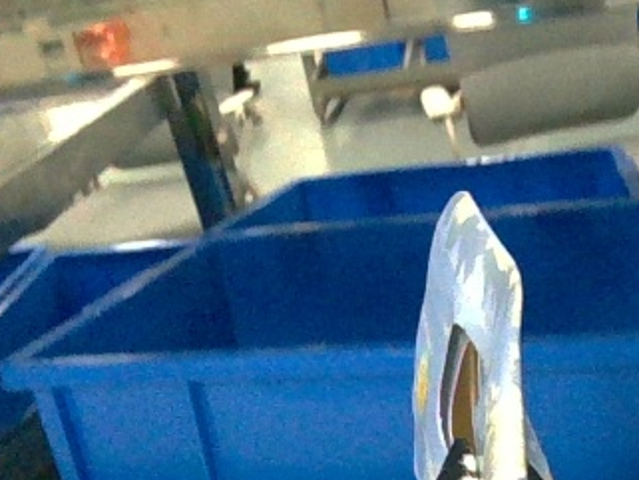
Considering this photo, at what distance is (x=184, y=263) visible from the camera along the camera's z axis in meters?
0.80

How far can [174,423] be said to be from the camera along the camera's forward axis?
1.726 ft

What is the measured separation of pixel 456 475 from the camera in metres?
0.08

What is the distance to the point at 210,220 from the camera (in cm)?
120.3

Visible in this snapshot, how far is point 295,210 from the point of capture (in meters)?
1.12

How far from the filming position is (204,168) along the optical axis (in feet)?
3.83

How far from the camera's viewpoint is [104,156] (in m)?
0.98

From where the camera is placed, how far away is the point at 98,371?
0.52m
